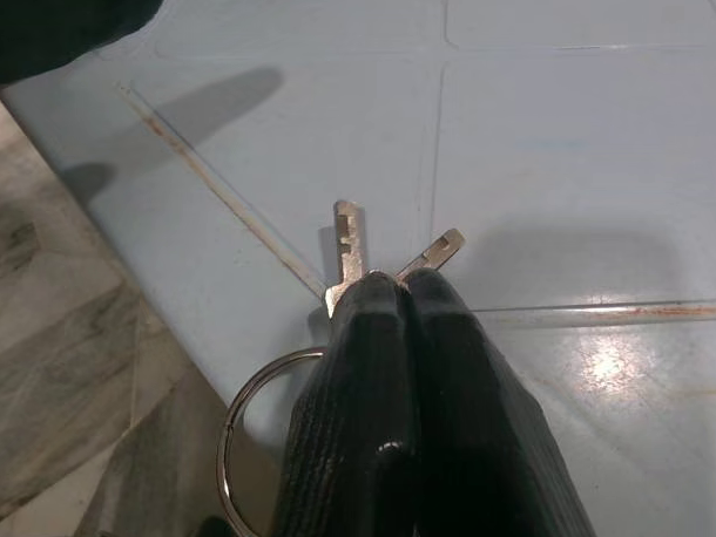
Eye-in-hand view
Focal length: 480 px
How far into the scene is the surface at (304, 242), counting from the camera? 5.0 in, roughly.
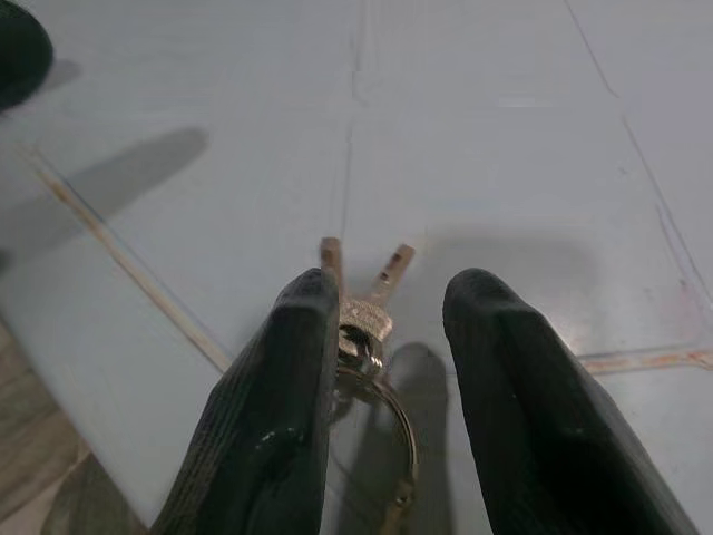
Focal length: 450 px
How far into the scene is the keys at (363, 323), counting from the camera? 4.6 in, roughly.
